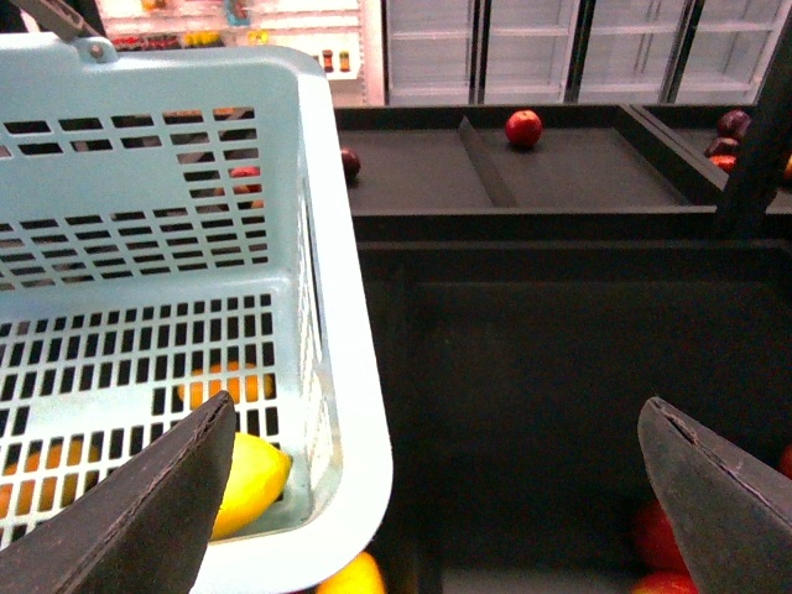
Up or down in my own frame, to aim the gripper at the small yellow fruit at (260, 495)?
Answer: down
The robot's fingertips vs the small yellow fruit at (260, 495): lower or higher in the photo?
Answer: higher
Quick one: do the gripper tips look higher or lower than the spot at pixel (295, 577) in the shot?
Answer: higher
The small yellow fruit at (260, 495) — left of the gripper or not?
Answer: yes
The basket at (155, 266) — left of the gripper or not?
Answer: yes
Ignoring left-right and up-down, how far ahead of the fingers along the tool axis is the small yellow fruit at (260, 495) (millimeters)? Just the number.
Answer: 117
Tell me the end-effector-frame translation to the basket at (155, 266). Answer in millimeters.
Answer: left: 201, down: 101, forward: 277
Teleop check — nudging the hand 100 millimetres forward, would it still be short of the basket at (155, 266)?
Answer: yes
